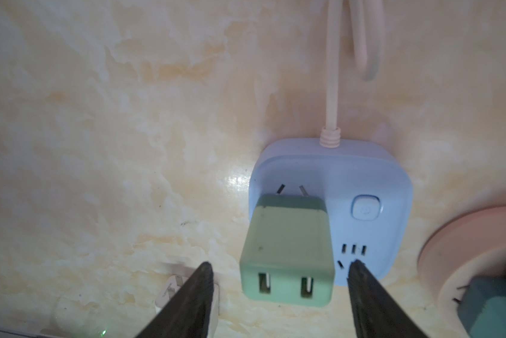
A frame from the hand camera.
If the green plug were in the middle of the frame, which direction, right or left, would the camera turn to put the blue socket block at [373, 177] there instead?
Right.
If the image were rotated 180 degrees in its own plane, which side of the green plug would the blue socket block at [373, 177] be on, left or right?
Left.
